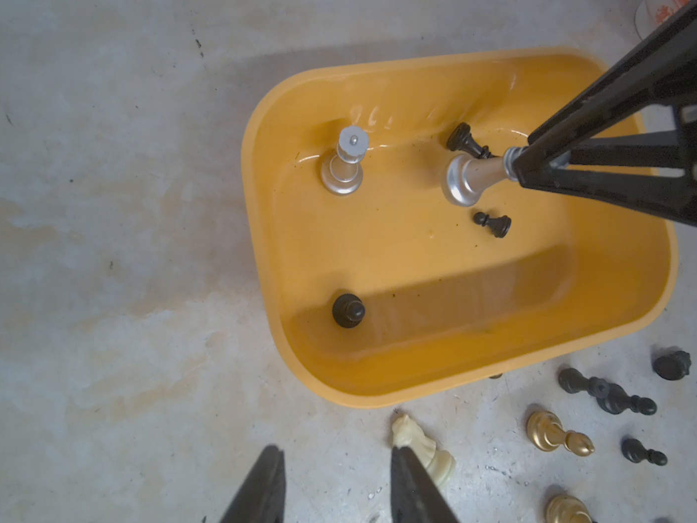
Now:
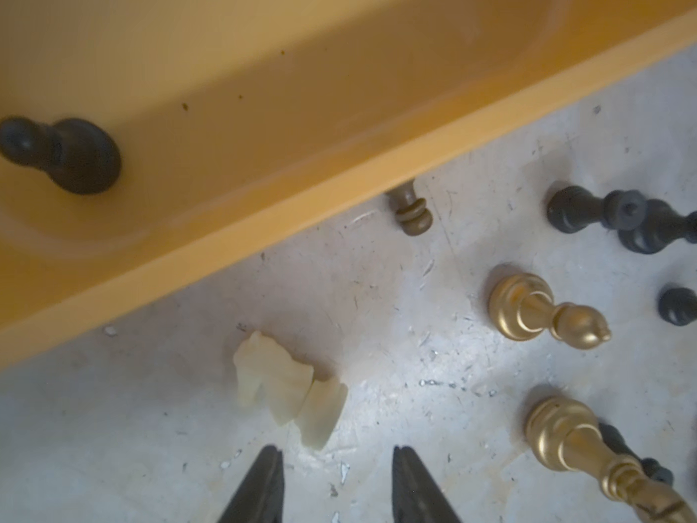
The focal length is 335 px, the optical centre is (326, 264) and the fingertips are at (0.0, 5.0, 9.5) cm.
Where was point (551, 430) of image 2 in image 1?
[561, 514]
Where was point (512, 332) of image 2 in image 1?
[540, 444]
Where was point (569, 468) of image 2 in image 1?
out of view
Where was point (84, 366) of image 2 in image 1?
[313, 415]
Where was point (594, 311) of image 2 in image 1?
[586, 436]
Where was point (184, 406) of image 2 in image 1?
[357, 451]
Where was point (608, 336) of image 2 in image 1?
[594, 450]
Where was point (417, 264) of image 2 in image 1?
[490, 394]
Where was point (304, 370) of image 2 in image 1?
[431, 442]
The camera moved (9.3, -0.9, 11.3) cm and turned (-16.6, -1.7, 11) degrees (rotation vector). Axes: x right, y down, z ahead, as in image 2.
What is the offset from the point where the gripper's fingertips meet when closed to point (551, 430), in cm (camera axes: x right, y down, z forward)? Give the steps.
In image 1: (561, 514)
Lens distortion: small, but non-square pixels can throw off triangulation
Depth ≈ 13.3 cm
Right of the camera ≈ 8.9 cm
Down from the camera ≈ 6.2 cm
Offset = (right, down, depth) - fingertips = (8.9, 6.2, 13.3) - (0.0, 5.0, 9.5) = (8.9, 1.2, 3.8) cm
Between the fingers? no
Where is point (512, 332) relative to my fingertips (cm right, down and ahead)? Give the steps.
In image 1: (540, 444)
Lens distortion: small
Without the rotation = (540, 444) rotated by (16.6, 1.7, -11) degrees = (554, 296)
Parallax in x = 554 - 512 = 42 px
Pixels from centre = 554 - 326 = 228 px
Depth = (focal length * move right - pixels from centre * move ahead) / parallax = (335 * 9.3 - 228 * 11.3) / 42 = (3115.5 - 2576.4) / 42 = 539.1 / 42 = 12.8 cm
Right of the camera ≈ 7.0 cm
Down from the camera ≈ 2.4 cm
Offset = (right, down, depth) - fingertips = (7.0, 2.4, 12.8) - (0.0, 5.0, 9.5) = (7.0, -2.6, 3.3) cm
Between the fingers? no
